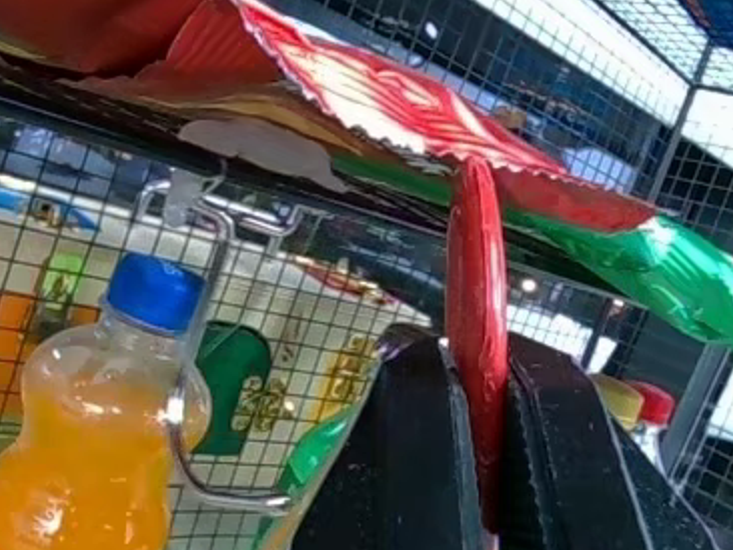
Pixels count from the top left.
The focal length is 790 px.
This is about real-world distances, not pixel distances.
How much is the distance from the point at [53, 549] to the point at [549, 545]?
9 inches
Work out how far the point at [511, 207] is from the camera's viewpoint.
4 inches
how about the point at [353, 463], is it farther than 2 inches from the camera
(yes/no)
yes
How far from the camera would you say the point at [53, 549] is?
9 inches
Camera-to-point at [119, 441] range?
10 inches
